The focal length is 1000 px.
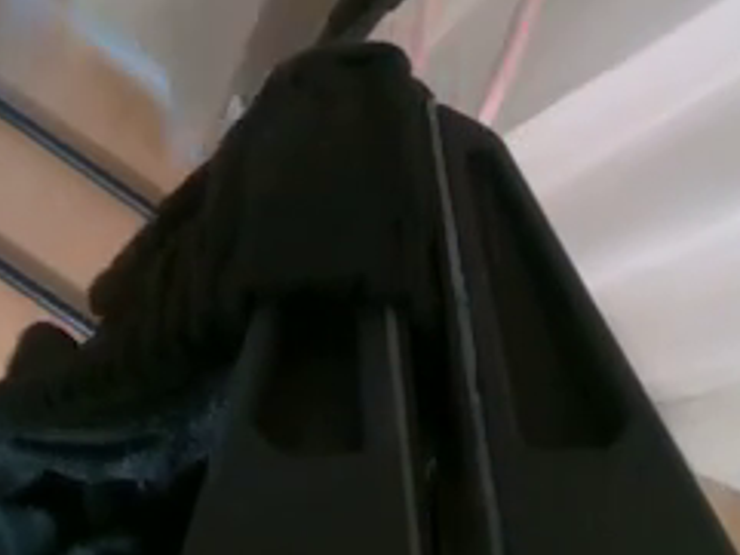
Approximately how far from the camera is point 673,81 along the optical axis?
801 millimetres

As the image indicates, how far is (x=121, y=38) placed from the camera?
3.968ft

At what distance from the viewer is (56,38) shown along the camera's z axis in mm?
1301

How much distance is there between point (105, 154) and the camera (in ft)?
4.22

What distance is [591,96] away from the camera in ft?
2.80

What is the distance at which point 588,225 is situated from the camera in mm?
1058

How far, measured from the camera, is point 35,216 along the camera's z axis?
122.8 cm

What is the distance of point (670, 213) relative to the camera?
0.94 m
